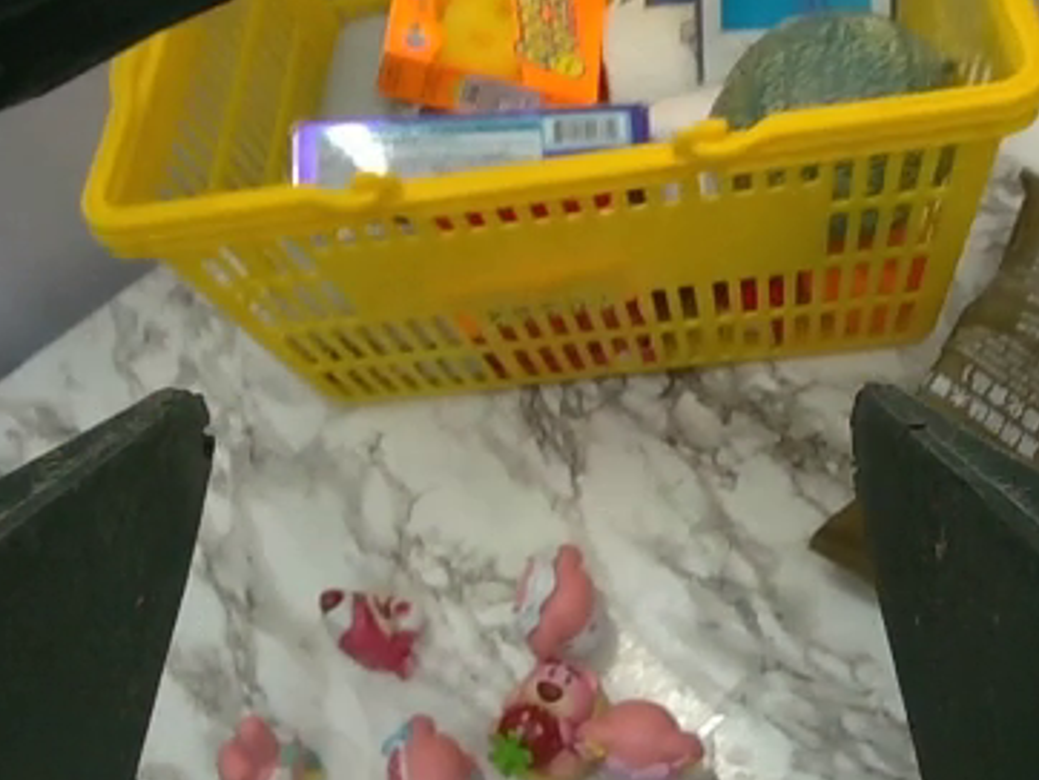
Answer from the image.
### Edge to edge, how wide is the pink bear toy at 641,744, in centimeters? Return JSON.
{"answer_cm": 4.6}

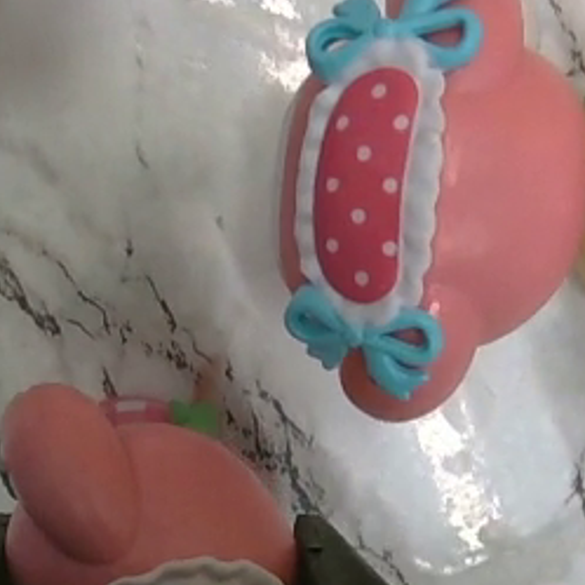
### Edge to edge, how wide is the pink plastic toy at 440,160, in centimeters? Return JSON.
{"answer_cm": 4.0}

